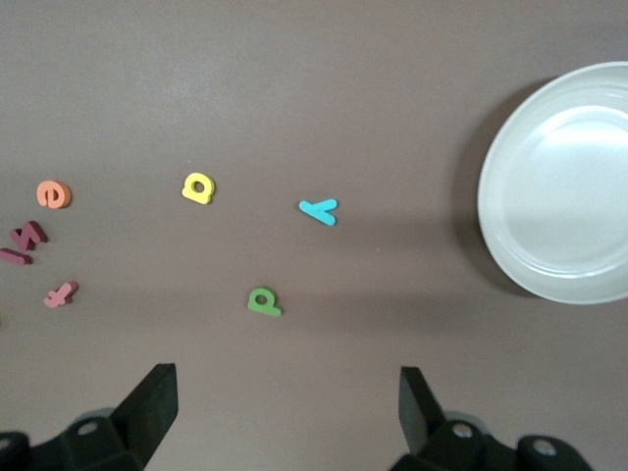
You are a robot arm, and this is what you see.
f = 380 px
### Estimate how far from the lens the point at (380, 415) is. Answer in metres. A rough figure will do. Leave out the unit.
0.39

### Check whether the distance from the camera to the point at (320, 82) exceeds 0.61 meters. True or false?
false

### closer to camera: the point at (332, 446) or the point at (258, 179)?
point at (258, 179)

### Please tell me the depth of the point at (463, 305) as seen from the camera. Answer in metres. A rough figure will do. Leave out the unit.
0.36

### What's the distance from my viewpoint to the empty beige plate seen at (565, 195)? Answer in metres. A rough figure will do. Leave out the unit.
0.33

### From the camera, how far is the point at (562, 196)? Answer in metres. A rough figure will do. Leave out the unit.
0.33

